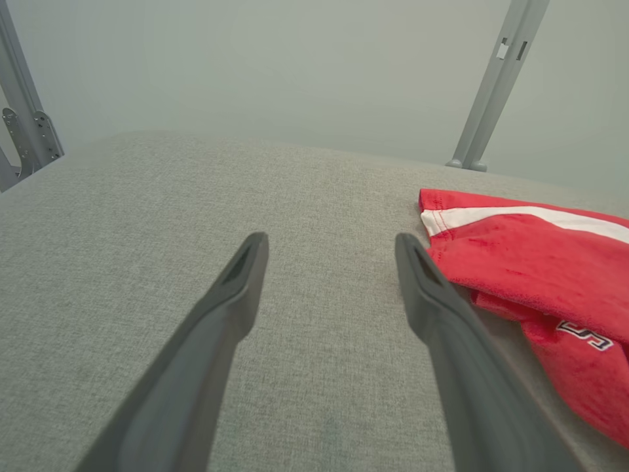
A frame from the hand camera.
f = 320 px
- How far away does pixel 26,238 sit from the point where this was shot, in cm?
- The estimated depth of pixel 26,238 from the camera is 23cm.
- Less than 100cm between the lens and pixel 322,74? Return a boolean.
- True
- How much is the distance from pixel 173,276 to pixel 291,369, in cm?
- The Euclidean distance from pixel 173,276 to pixel 291,369 measures 10cm.
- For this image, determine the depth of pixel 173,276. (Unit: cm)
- The scene depth at pixel 173,276 is 21cm.
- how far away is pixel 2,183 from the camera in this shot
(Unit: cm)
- Measured from the camera, pixel 2,183 is 59cm away.
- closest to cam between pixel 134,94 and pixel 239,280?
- Between pixel 134,94 and pixel 239,280, the one closer to the camera is pixel 239,280.
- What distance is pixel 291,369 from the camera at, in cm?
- The distance from the camera to pixel 291,369 is 18cm.
